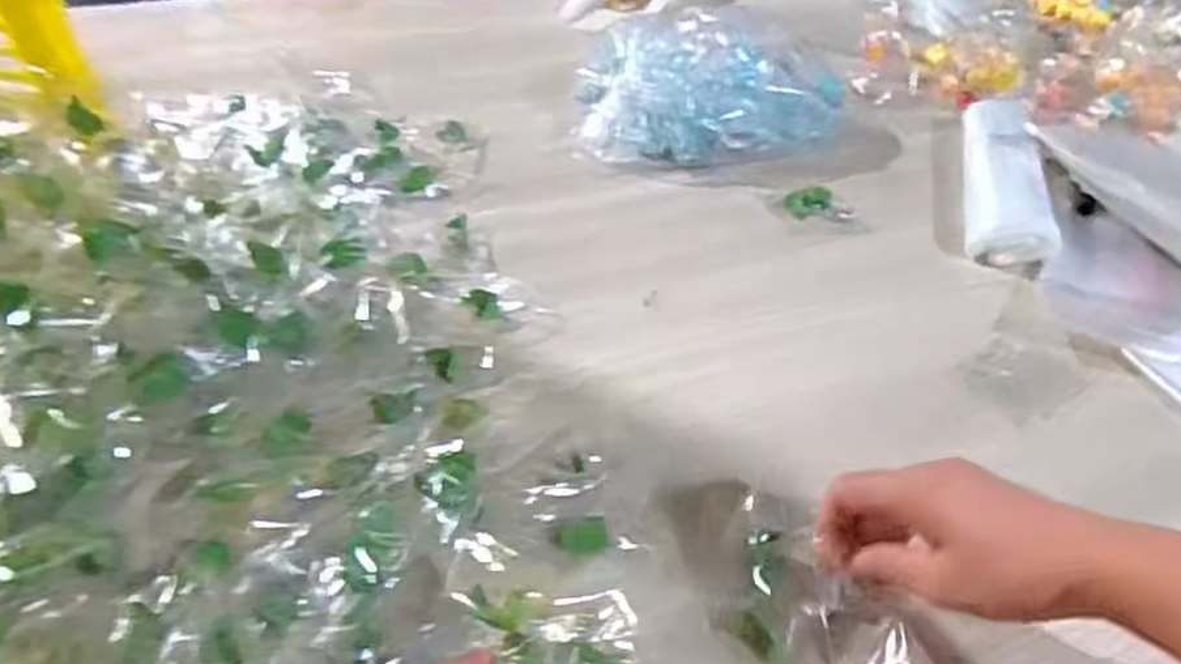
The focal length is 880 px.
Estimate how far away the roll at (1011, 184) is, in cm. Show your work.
Opposite edges: (1008, 99), (1013, 267)
Actual size: about 14.1 cm
Apparent size = sqrt((1013 - 1008)^2 + (267 - 99)^2) = 168 px
Depth = focal length * actual size / apparent size = 880 * 14.1 / 168 = 73.9 cm
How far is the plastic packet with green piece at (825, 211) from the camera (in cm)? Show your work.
Opposite edges: (772, 203), (862, 220)
Actual size: about 7.3 cm
Apparent size = sqrt((862 - 772)^2 + (220 - 203)^2) = 92 px
Depth = focal length * actual size / apparent size = 880 * 7.3 / 92 = 69.8 cm
